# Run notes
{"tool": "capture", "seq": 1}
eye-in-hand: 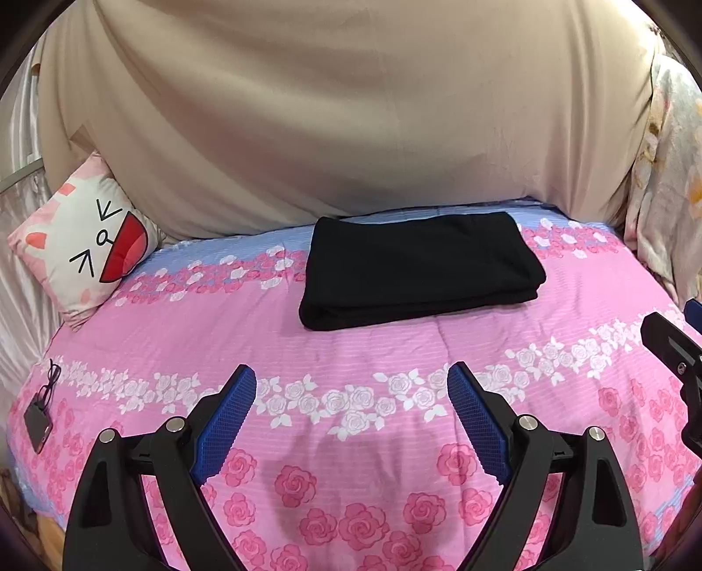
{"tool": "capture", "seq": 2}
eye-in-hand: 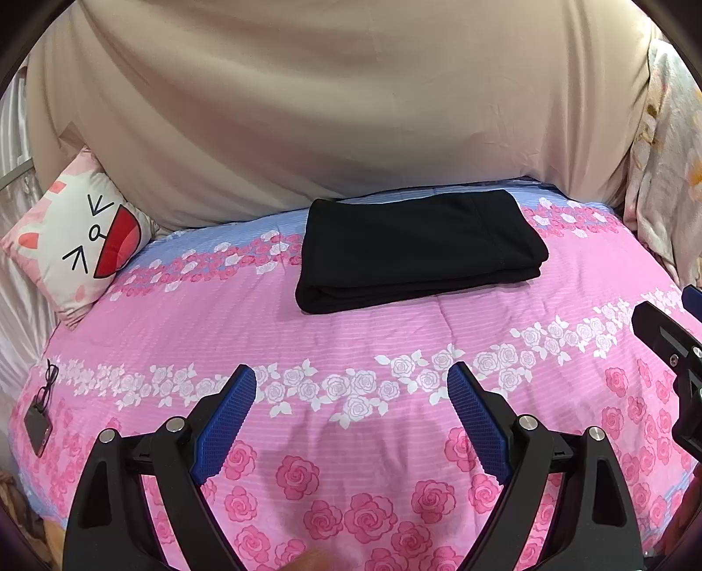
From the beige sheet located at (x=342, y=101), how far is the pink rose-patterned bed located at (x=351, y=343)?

36 cm

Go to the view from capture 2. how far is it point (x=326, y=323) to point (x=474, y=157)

42 cm

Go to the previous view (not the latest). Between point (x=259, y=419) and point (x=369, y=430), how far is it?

11 cm

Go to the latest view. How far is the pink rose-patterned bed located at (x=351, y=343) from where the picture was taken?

28 cm

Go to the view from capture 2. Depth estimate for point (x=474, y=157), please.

44 cm

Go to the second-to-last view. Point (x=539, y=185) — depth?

44 cm

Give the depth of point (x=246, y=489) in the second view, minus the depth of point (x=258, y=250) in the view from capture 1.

-36 cm

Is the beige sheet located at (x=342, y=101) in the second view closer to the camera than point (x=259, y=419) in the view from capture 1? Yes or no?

No

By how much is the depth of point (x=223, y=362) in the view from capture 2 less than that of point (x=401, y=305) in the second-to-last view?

5 cm

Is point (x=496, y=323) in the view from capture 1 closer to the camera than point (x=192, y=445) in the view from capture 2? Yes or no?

No

